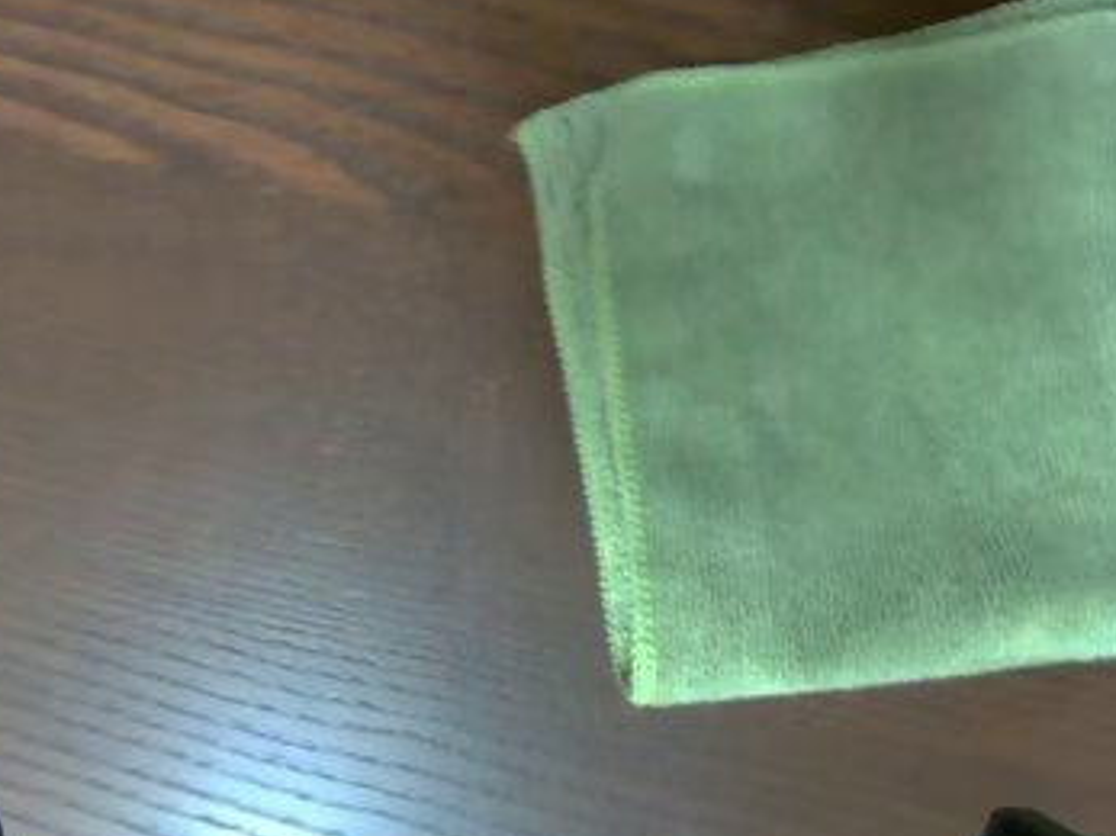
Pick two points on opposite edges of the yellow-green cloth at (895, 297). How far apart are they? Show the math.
Actual size ≈ 14.9 cm
Edge pixels: (850, 45), (964, 675)
Size in the image = √((964 − 850)² + (675 − 45)²) = 640 px
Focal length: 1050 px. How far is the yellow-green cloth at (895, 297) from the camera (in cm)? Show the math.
Depth = focal length × actual size / size in the image = 1050 × 14.9 / 640 = 24.4 cm
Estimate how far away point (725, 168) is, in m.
0.244
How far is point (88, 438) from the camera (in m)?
0.271
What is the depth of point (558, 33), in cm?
26.4
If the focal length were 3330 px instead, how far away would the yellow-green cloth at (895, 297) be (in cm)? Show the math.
Depth = focal length × actual size / size in the image = 3330 × 14.9 / 640 = 77.5 cm
